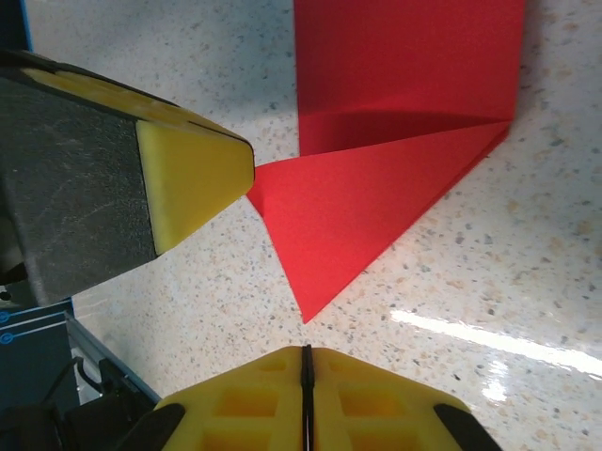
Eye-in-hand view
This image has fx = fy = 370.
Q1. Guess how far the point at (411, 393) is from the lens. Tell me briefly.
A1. Roughly 0.066 m from the viewpoint.

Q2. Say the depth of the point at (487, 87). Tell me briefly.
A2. Roughly 0.117 m.

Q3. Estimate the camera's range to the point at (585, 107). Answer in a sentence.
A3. It's 0.102 m away.

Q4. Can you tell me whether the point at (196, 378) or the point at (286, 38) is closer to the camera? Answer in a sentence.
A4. Pretty sure it's the point at (286, 38).

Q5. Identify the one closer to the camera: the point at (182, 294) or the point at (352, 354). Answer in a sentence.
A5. It's the point at (352, 354).

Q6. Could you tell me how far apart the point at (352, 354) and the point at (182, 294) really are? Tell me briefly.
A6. 0.172 m or so.

